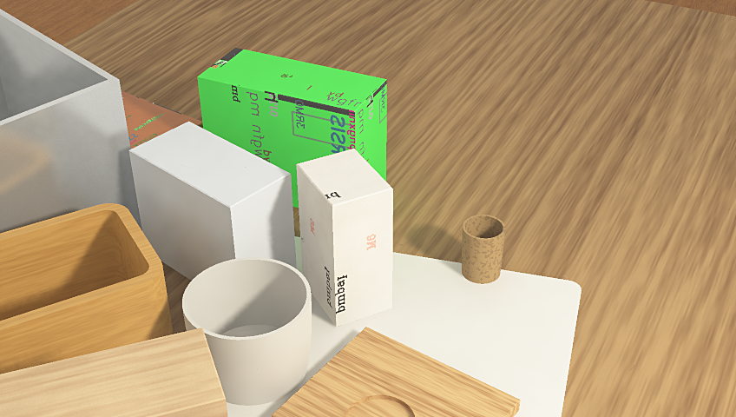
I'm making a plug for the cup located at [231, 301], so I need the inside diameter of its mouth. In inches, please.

3 inches.

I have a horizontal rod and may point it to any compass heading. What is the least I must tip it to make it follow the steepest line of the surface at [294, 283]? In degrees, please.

89 deg.

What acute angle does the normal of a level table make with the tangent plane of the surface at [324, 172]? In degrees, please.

90 deg.

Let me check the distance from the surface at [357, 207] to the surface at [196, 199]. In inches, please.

5 inches.

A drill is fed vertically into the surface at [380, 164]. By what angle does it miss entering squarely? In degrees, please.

90 deg.

